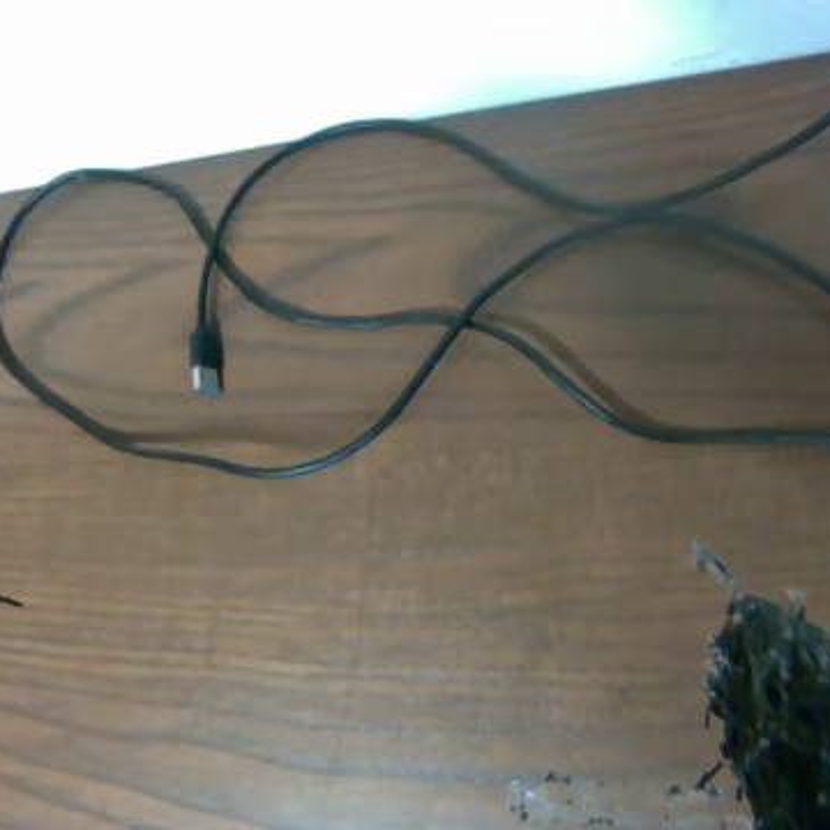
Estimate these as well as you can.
How far from the tips of my gripper is the small plug seen at 206,349 in centimeters? Tell me briefly.
Approximately 28.7 centimeters.

